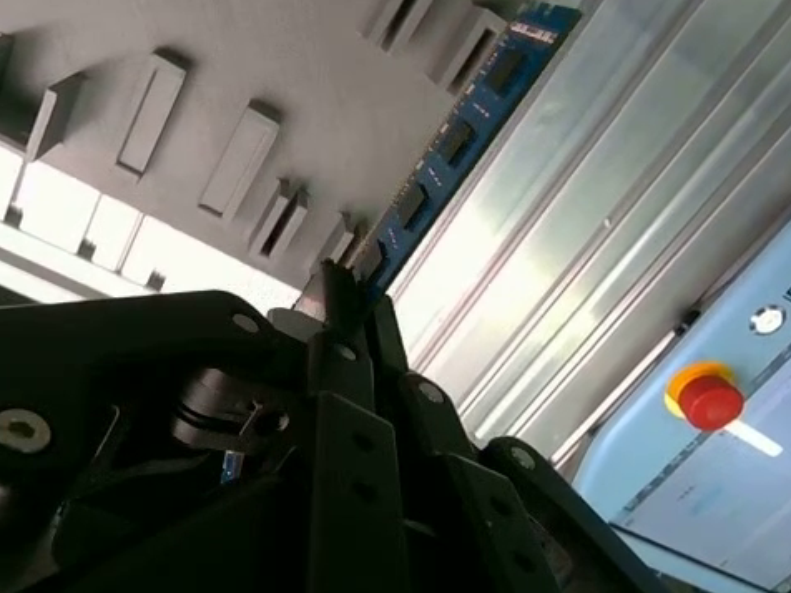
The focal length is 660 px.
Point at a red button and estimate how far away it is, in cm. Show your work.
Location: (710, 401)
Edge pixels: (689, 382), (730, 423)
Size in the image = √((730 - 689)² + (423 - 382)²) = 58 px
True size ≈ 3.0 cm
Depth = focal length × true size / size in the image = 660 × 3.0 / 58 = 34.1 cm
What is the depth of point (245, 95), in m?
0.30
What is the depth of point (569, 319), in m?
0.37
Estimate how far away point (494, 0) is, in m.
0.28
